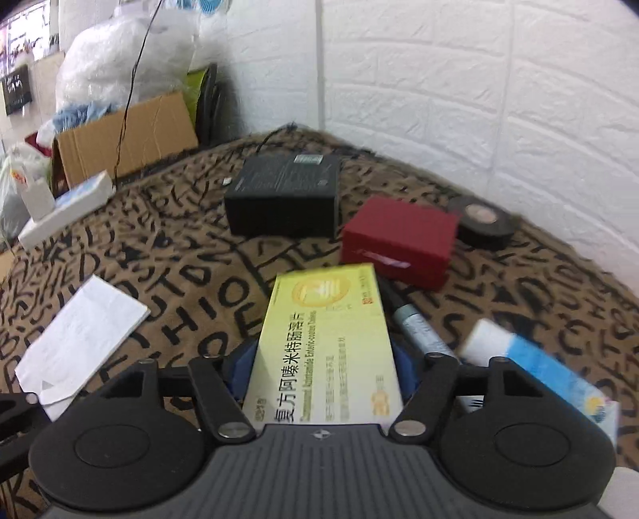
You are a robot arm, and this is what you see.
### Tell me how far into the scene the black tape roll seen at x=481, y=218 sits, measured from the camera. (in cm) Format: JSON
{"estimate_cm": 24.2}

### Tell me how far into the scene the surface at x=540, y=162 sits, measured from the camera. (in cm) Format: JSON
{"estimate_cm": 23.7}

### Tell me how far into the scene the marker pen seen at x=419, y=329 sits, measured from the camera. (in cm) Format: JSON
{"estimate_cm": 15.4}

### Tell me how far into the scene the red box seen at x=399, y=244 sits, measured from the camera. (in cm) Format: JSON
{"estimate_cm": 18.4}

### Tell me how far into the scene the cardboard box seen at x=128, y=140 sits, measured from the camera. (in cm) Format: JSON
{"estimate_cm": 45.6}

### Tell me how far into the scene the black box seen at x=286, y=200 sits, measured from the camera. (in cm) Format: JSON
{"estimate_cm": 21.6}

